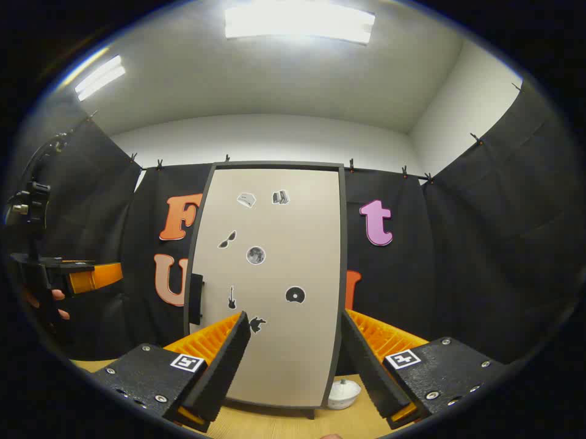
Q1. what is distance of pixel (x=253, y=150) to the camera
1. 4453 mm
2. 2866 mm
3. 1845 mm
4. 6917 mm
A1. 3.

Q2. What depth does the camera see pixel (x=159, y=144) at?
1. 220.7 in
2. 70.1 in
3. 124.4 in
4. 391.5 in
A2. 2.

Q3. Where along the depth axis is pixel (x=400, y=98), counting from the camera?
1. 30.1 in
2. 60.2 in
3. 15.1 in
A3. 2.

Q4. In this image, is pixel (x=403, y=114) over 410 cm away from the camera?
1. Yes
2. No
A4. 2.

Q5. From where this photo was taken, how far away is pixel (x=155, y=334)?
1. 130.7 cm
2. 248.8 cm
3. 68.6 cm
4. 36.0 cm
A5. 3.

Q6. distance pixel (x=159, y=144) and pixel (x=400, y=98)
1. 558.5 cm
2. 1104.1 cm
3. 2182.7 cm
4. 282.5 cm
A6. 4.

